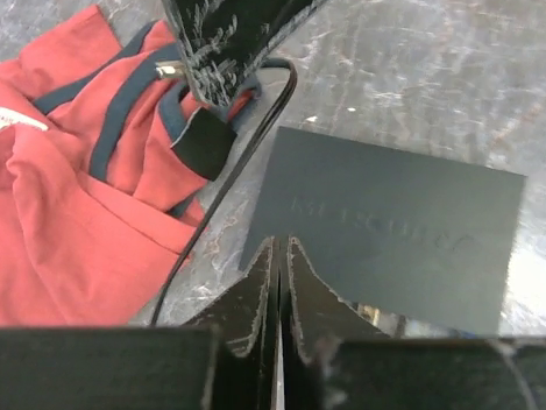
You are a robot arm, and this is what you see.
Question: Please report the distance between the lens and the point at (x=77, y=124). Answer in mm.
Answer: 349mm

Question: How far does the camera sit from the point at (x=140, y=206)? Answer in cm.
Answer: 31.0cm

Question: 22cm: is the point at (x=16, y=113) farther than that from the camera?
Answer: Yes

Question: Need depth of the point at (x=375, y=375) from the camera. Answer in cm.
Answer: 3.2cm

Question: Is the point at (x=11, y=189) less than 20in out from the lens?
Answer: Yes

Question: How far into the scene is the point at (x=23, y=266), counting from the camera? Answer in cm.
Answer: 32.1cm

